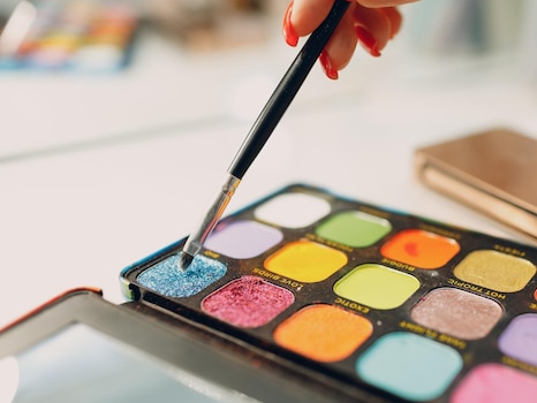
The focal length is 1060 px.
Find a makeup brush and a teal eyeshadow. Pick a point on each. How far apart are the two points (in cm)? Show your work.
Makeup brush: at (264, 127), depth ~ 35.7 cm
Teal eyeshadow: at (409, 366), depth ~ 30.7 cm
Offset in the image plane ~ 8.6 cm
Depth offset = 35.7 - 30.7 = 5.0 cm
Distance = sqrt(offset in the image plane**2 + depth offset**2) = sqrt(8.6**2 + 5.0**2) = 9.9 cm
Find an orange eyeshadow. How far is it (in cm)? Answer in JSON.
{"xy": [323, 333], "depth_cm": 32.0}
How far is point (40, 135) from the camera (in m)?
0.485
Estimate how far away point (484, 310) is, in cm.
33.3
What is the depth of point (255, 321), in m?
0.324
